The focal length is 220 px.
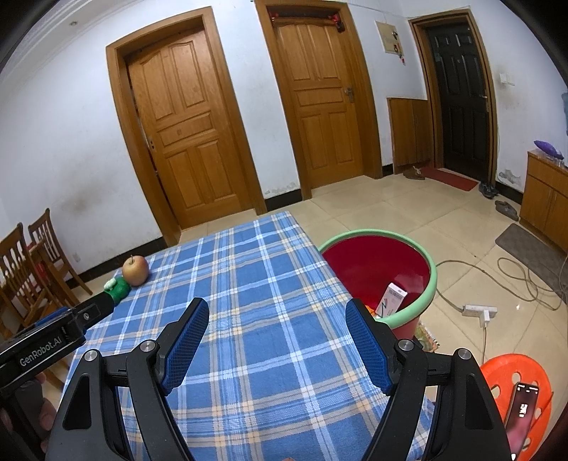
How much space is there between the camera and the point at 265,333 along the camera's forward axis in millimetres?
270

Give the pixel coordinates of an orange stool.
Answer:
[498,375]

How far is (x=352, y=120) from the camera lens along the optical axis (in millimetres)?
1982

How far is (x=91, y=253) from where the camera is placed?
63.91 inches

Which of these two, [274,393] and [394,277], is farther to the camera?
[394,277]

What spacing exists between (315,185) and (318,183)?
0.04m

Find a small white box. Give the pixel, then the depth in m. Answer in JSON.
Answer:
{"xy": [392, 300], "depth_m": 0.449}

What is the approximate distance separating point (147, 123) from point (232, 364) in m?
2.13

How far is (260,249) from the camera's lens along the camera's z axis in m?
0.45

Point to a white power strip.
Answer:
[478,312]

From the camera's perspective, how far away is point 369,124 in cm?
187.4

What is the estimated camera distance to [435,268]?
29.1 centimetres

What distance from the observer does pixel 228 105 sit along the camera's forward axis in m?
1.47

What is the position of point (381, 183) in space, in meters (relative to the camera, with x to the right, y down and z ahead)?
(1.047, -0.612, 2.024)

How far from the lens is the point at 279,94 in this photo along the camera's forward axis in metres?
1.51

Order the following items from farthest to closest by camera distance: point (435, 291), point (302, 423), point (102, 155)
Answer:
point (102, 155) > point (435, 291) > point (302, 423)

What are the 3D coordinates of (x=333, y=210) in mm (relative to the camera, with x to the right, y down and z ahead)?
(445, -266, 1743)

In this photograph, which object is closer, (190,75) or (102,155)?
(102,155)

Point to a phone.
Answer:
[522, 408]

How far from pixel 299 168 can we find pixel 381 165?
3.124 feet

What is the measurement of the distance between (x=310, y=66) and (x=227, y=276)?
2176 millimetres
